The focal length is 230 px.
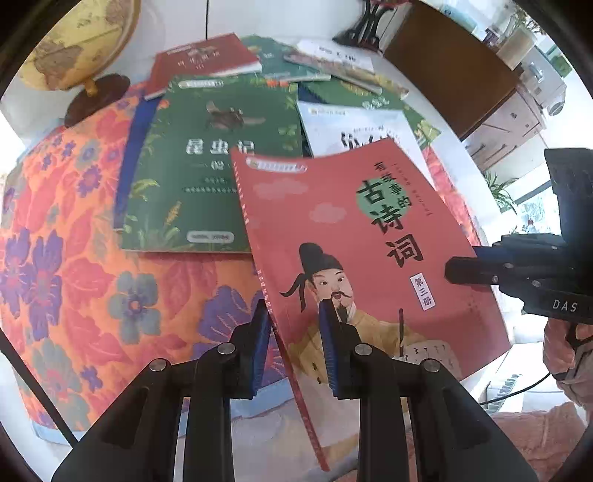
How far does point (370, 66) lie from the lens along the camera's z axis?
0.36m

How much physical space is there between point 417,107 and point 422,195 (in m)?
0.36

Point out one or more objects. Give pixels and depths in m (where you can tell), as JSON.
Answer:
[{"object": "large green book", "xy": [208, 163], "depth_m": 0.188}, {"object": "flowered tablecloth", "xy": [67, 260]}]

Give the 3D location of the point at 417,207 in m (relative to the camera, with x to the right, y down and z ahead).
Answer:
(0.098, -0.032, 0.159)

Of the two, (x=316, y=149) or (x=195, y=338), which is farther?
(x=316, y=149)

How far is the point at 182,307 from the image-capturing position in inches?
6.67

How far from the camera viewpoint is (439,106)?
1.335ft

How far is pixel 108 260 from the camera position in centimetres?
16.2

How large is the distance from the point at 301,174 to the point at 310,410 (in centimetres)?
16.1

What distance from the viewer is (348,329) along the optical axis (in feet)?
0.30

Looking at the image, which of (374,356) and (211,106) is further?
(211,106)

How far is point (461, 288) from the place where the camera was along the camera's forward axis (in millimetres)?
123

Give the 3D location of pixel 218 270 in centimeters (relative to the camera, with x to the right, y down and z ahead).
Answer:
(-6.4, 1.9, 18.5)

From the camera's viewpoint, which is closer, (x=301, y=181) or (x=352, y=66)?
(x=301, y=181)

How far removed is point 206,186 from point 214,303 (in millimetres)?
100

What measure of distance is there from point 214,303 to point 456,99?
2.126 ft

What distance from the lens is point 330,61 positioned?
12.02 inches

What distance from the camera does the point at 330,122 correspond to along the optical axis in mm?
239
